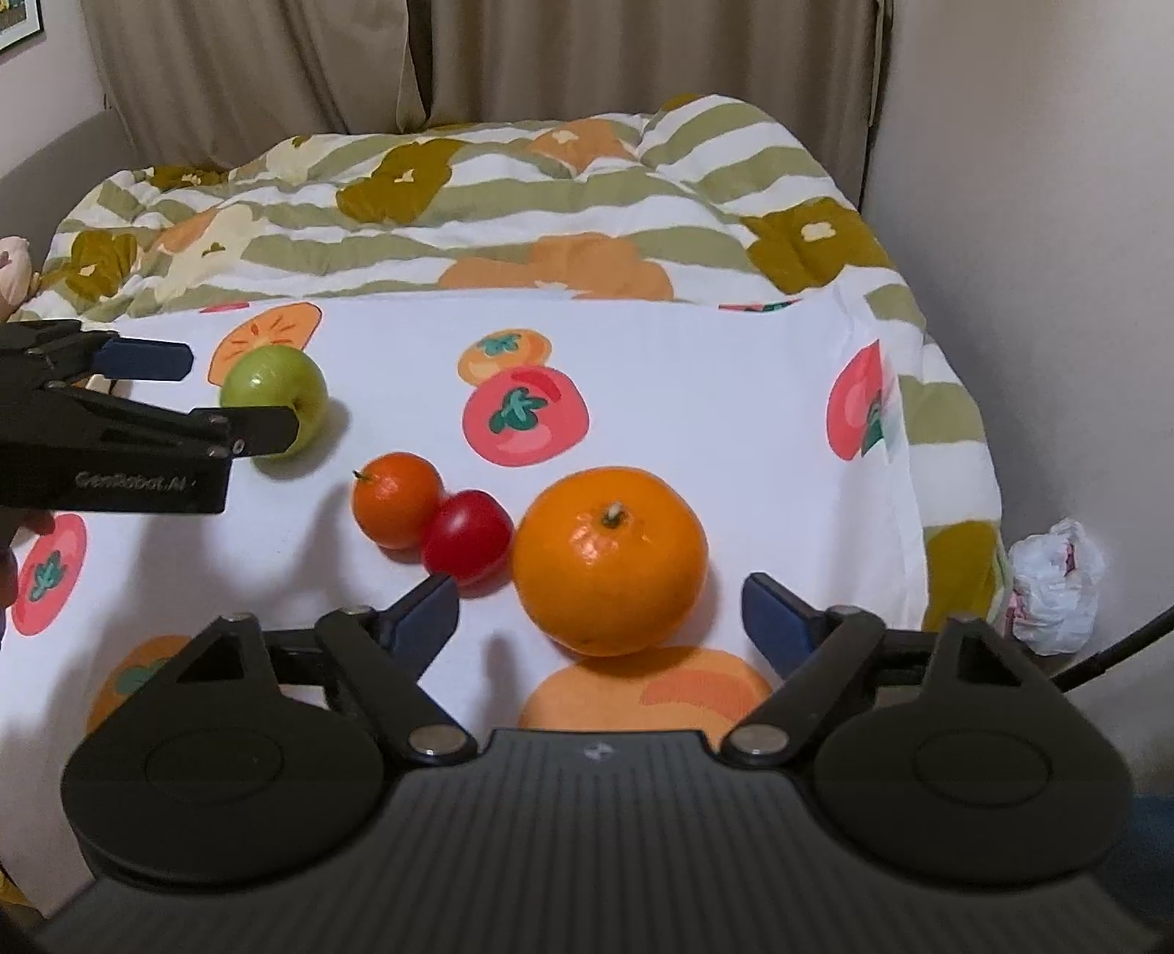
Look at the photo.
If the image were spun a whole turn in its own plane, would the green apple lie to the left or right of the red tomato at pixel (x=527, y=415)?
left

To find the red tomato at pixel (x=527, y=415) in the image after spotting the green apple, should I look right or left?
right

